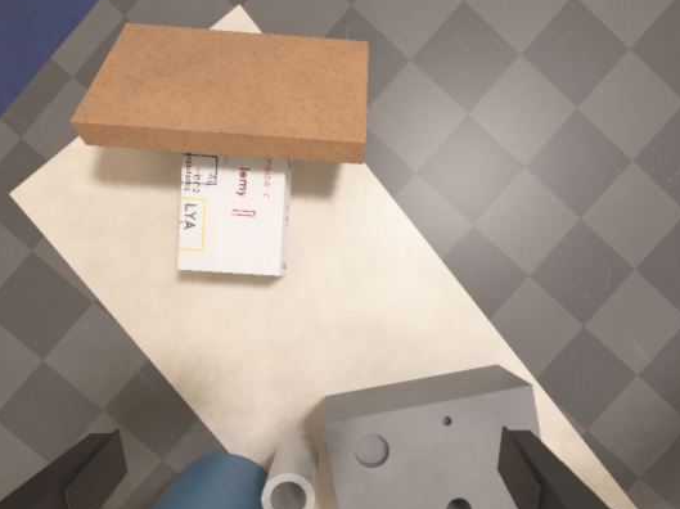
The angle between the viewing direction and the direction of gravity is 2°.
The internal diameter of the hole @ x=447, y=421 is 6 mm.
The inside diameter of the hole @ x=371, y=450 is 21 mm.
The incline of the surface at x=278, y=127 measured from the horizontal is 31°.
